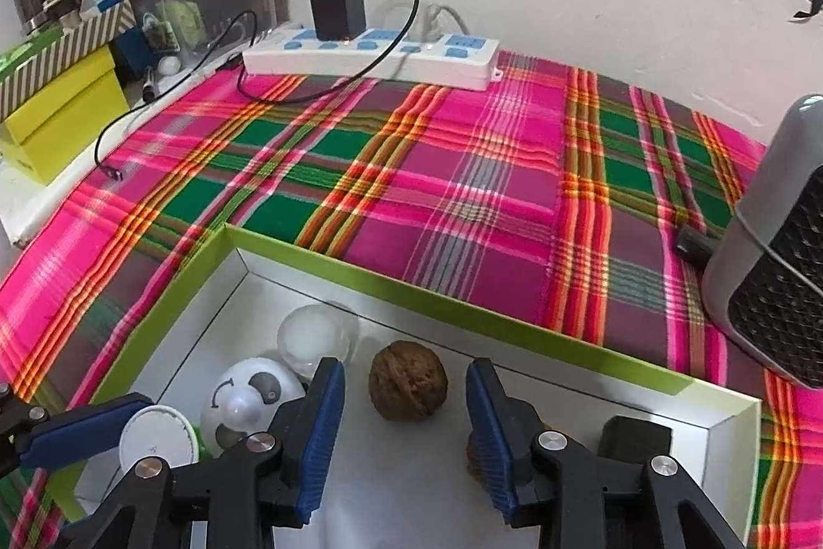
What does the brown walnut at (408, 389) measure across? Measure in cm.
I'd put it at 2.8cm.
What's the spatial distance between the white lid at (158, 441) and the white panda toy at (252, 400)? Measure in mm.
38mm or so.
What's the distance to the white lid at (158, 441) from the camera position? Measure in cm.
It's 10.1cm away.
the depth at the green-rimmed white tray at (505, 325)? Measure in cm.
Maybe 12.6cm.
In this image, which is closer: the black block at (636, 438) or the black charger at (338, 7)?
The nearer one is the black block.
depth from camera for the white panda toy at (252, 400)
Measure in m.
0.123m, roughly.
